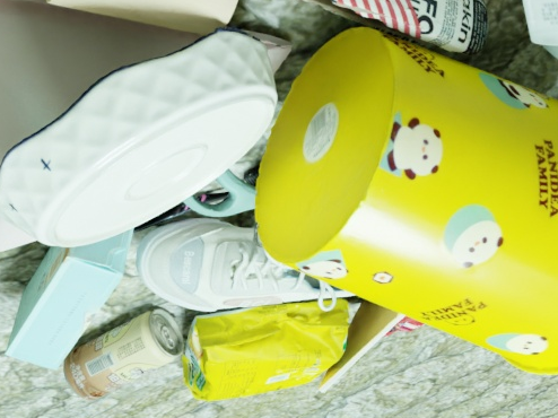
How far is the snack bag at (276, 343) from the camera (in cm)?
110.7
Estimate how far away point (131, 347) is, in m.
1.06
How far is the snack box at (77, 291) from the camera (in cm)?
92.1
